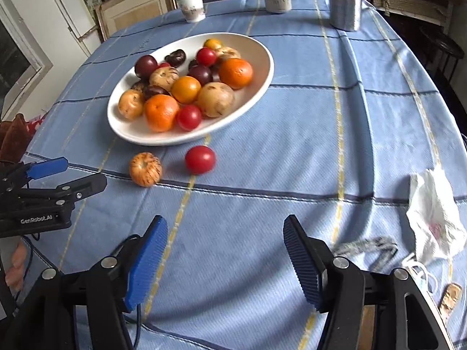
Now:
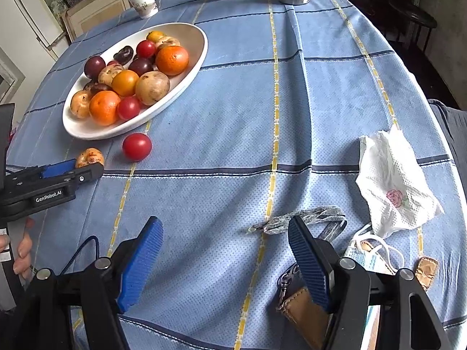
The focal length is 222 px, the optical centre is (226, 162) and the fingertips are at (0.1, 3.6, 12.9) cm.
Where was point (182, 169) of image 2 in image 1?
[249, 189]
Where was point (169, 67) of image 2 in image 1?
[234, 80]
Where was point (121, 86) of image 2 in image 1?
[182, 92]
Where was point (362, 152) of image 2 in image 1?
[413, 188]
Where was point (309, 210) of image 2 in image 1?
[370, 239]
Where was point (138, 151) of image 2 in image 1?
[202, 164]
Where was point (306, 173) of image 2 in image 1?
[369, 204]
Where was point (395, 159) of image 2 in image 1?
[438, 196]
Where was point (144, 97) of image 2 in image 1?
[208, 108]
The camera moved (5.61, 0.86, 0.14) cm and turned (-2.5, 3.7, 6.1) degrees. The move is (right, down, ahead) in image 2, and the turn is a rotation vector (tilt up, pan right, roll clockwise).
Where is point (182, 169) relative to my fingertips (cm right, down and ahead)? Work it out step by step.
Same point in image 1: (249, 189)
Lens distortion: small
With the camera's turn undone = (249, 189) rotated by (2.5, -3.7, -6.1) degrees = (237, 177)
Shift in x = 237 − 182 = 55 px
Pixels from centre = 237 − 226 = 11 px
Depth = (focal length × move right − pixels from centre × move ahead) ÷ shift = (222 × 5.61 − 11 × 0.14) ÷ 55 = (1245.42 − 1.54) ÷ 55 = 1243.88 ÷ 55 = 22.6 cm
Right of the camera = (x − centre x) × depth ÷ focal length = (182 − 226) × 22.6 ÷ 222 = -4.5 cm
Down from the camera = (y − centre y) × depth ÷ focal length = (169 − 162) × 22.6 ÷ 222 = 0.7 cm
Offset = (right, down, depth) − fingertips = (-4.5, 0.7, 22.6) − (0.1, 3.6, 12.9) = (-4.6, -2.9, 9.7) cm
Between the fingers? no
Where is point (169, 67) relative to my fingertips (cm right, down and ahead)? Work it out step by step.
Same point in image 1: (234, 80)
Lens distortion: too large to triangulate
Estimated depth ≈ 26.7 cm
Right of the camera ≈ -7.5 cm
Down from the camera ≈ -12.5 cm
Offset = (right, down, depth) − fingertips = (-7.5, -12.5, 26.7) − (0.1, 3.6, 12.9) = (-7.6, -16.1, 13.8) cm
Between the fingers? no
